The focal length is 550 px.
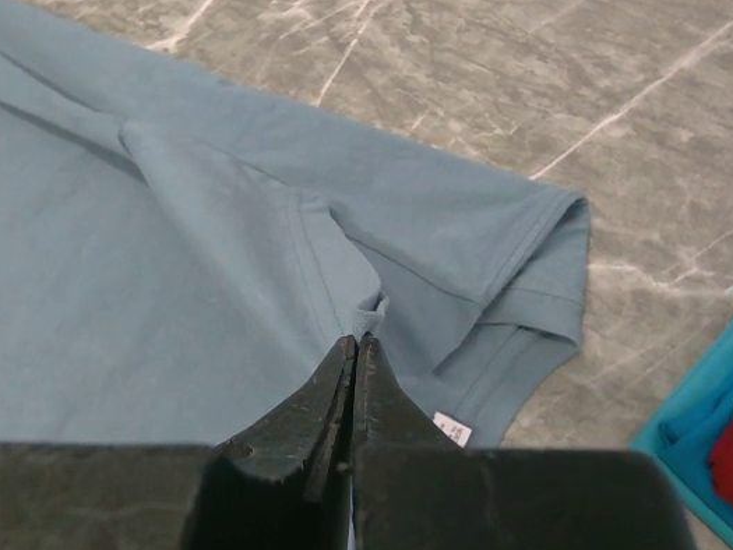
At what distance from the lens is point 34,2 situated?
393mm

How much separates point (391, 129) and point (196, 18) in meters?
0.160

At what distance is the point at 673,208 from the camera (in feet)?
1.020

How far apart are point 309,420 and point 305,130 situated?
0.915ft

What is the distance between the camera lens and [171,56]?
37.0 cm

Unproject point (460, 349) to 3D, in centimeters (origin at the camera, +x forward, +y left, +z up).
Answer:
(30.0, -5.1, -4.1)

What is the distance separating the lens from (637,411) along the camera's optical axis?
0.936ft

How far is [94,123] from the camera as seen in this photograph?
0.352 metres

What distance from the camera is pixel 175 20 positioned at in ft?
1.238

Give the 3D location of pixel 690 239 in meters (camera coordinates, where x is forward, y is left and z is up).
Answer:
(0.305, -0.184, 0.020)

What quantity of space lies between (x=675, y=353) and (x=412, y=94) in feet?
0.706

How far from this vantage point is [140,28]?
37.8 cm

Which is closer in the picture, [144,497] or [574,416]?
[144,497]

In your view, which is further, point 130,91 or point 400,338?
point 130,91

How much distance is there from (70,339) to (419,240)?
0.213 metres

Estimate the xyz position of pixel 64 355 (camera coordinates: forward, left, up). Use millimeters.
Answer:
(322, 176, -47)

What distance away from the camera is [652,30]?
1.118ft

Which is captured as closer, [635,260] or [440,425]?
[440,425]

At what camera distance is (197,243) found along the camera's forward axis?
0.990 ft

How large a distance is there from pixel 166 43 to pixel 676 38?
33.0 cm

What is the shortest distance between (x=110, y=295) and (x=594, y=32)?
1.114 feet

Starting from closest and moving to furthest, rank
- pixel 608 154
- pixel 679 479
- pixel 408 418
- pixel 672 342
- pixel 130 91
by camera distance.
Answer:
pixel 408 418
pixel 679 479
pixel 672 342
pixel 608 154
pixel 130 91

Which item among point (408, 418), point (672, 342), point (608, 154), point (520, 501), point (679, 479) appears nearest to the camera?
point (520, 501)
